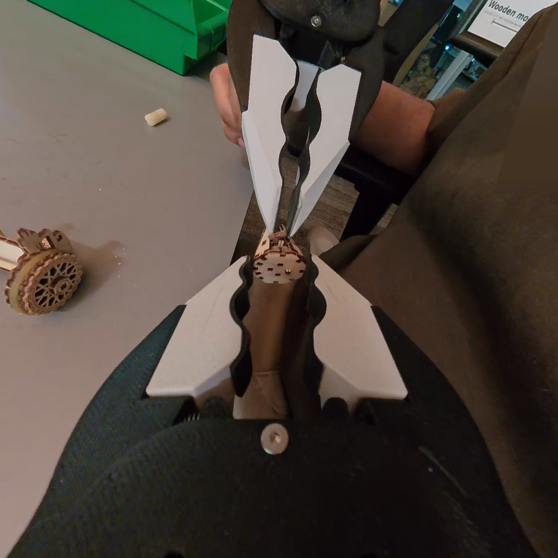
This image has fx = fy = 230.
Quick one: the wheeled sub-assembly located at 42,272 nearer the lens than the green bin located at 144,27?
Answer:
yes
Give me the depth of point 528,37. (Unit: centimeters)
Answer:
19.6
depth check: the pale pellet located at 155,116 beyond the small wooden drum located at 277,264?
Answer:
yes
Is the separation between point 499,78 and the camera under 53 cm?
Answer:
yes
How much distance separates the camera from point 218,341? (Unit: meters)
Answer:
0.077
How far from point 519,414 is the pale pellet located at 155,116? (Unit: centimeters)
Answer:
35.9
